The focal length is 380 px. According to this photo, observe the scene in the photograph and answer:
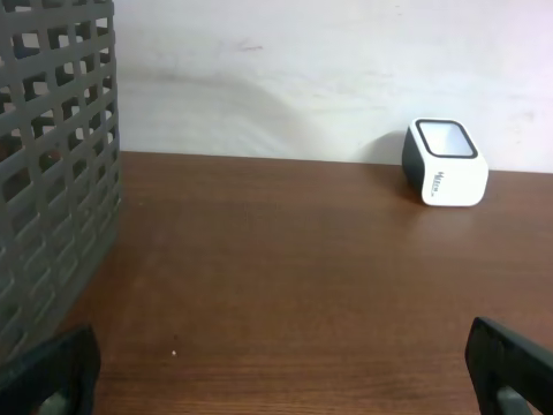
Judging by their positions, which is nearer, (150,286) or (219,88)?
(150,286)

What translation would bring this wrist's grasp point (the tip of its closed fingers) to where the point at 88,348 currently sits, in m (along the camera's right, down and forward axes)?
(-0.048, 0.001, -0.003)

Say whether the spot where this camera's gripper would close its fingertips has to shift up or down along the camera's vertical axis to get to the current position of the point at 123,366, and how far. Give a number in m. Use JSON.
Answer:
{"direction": "down", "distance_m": 0.084}

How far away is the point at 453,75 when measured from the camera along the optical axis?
56.9 cm

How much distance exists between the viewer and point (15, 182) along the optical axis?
0.224 metres

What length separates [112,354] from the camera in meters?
0.289

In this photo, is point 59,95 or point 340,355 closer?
point 59,95

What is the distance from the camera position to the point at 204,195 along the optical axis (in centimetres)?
51.1

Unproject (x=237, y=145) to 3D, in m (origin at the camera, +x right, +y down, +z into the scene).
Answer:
(-0.065, -0.104, 0.634)

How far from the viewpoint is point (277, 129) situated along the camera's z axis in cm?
61.9

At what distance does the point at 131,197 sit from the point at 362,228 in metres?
0.302

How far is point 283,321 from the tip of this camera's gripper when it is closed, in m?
0.239

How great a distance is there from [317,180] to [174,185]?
21.0 cm

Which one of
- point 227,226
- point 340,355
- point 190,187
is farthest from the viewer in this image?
point 190,187

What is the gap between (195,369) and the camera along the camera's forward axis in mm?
281

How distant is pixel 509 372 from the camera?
7.4 cm

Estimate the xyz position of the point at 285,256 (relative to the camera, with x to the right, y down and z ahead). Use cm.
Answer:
(1.0, 5.3, 40.5)

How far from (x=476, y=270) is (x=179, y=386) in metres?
0.322

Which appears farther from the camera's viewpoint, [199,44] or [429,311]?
[199,44]

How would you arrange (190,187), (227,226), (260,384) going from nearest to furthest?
1. (260,384)
2. (227,226)
3. (190,187)

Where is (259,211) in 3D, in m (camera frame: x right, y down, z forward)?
(-0.021, 0.005, 0.482)

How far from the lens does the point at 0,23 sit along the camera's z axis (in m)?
0.188

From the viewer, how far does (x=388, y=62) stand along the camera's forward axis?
56.4cm

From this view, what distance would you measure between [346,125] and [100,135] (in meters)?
0.400

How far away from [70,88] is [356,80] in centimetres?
43.1

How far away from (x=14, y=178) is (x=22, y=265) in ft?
0.177

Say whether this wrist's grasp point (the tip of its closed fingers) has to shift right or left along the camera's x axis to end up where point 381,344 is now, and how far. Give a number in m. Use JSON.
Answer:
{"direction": "right", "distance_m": 0.086}
